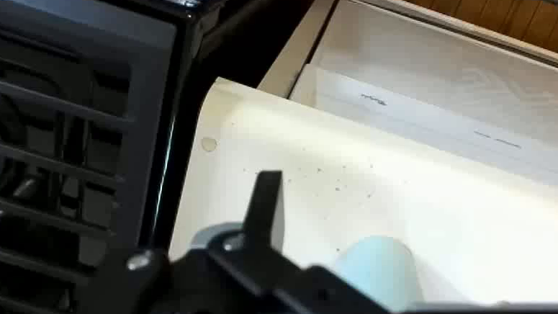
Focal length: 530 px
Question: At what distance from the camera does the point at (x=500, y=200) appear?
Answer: ~39.3 cm

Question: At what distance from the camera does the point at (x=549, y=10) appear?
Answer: ~115.7 cm

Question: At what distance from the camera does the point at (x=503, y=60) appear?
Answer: ~92.5 cm

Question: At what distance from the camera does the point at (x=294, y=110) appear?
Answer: ~40.4 cm

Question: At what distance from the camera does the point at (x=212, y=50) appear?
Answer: ~44.6 cm

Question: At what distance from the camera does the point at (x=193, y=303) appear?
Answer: ~11.6 cm

